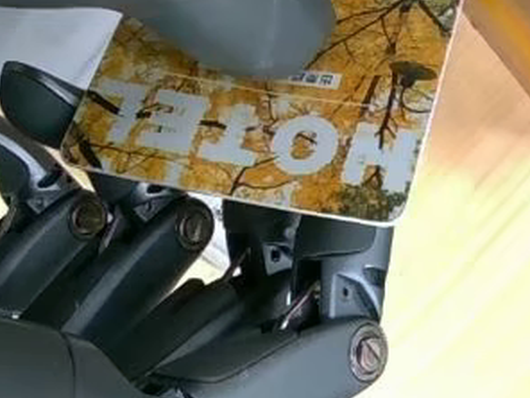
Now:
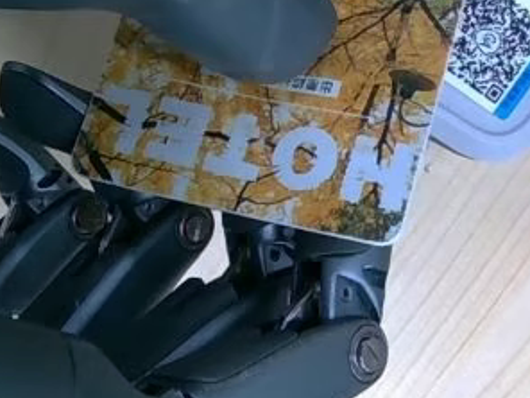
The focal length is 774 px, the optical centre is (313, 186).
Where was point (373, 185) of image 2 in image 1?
moved
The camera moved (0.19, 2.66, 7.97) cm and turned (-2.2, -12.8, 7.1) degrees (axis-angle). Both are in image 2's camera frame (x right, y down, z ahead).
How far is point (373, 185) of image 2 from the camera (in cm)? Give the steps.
Match in image 1: it moved, so can't triangulate
Depth by eye ≈ 12.7 cm
